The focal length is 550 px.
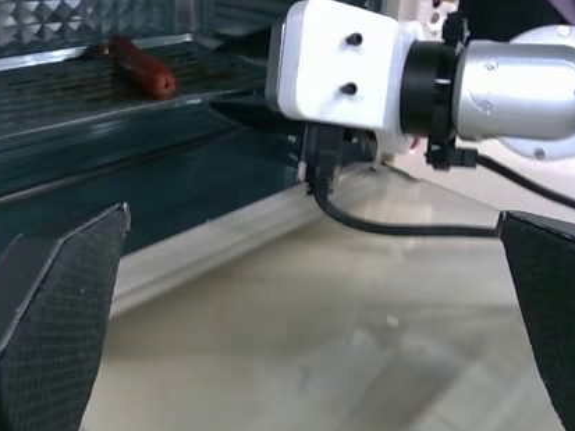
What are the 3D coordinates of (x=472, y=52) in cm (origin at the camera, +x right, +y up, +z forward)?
(7.7, 6.9, 22.8)

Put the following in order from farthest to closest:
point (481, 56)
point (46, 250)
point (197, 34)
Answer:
point (197, 34) > point (481, 56) > point (46, 250)

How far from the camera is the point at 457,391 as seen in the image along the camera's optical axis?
0.247 meters

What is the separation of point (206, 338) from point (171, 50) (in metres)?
0.288

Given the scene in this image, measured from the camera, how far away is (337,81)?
0.732 ft

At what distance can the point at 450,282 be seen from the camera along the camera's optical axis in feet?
1.032

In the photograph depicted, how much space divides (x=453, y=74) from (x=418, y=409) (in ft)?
0.469

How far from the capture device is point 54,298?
0.070 m

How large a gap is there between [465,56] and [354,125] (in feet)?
0.178

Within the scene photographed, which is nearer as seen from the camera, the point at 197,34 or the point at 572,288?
the point at 572,288

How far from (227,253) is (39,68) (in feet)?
0.782

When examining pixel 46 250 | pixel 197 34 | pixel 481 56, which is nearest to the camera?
pixel 46 250

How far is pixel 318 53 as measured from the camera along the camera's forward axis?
21.6cm

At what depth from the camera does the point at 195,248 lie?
0.829 feet

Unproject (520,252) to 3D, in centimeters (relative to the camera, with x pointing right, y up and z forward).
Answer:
(4.0, -0.6, 9.6)

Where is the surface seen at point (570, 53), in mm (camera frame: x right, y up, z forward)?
(112, 65, 216)

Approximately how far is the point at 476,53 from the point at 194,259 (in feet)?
0.500

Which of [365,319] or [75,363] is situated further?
[365,319]

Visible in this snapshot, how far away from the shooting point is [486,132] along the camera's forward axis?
0.774 feet

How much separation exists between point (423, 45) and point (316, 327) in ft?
0.473

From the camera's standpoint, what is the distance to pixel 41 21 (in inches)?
15.51

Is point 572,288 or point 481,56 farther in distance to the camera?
point 481,56

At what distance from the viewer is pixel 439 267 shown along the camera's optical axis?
32.7 centimetres
